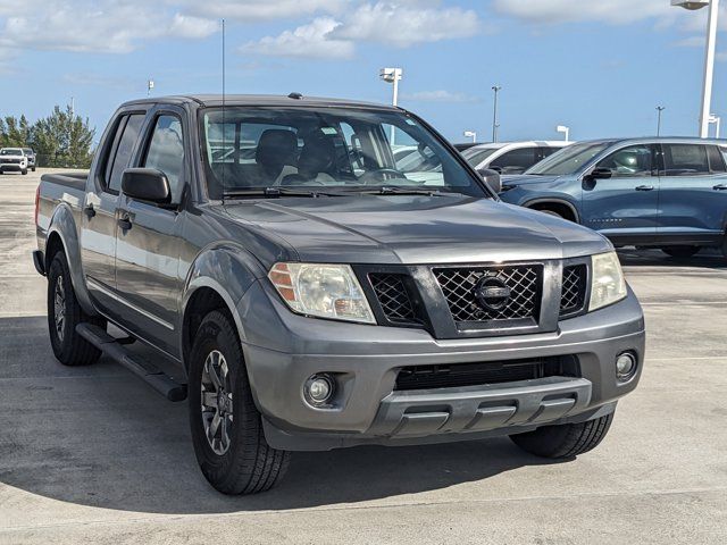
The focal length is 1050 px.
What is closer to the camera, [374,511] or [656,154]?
[374,511]

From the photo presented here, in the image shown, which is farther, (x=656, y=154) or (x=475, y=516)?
(x=656, y=154)

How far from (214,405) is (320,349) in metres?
0.87

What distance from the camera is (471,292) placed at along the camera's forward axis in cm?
413

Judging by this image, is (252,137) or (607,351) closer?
(607,351)

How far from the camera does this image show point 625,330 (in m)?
4.46

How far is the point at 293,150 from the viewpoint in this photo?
5.41m

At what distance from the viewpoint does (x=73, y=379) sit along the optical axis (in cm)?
674

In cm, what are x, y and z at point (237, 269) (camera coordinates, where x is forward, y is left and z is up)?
(430, 51, 1)

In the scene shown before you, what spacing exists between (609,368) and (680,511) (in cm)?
68

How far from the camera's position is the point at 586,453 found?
5.29 metres

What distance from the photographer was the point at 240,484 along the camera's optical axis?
4363mm

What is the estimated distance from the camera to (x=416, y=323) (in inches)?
159

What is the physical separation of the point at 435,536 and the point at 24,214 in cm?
2092

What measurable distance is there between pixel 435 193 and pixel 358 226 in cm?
115

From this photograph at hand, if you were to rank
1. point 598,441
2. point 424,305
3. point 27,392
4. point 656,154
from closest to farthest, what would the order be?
point 424,305
point 598,441
point 27,392
point 656,154

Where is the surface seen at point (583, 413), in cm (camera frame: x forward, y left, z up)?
(456, -95, -61)

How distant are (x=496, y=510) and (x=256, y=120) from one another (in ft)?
7.72

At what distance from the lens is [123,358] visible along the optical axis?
573 cm

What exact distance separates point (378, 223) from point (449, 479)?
1255 mm

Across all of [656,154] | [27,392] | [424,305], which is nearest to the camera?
[424,305]

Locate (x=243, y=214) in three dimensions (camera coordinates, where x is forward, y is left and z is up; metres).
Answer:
(4.71, 0.54, 0.26)

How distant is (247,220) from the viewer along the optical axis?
4.57 metres
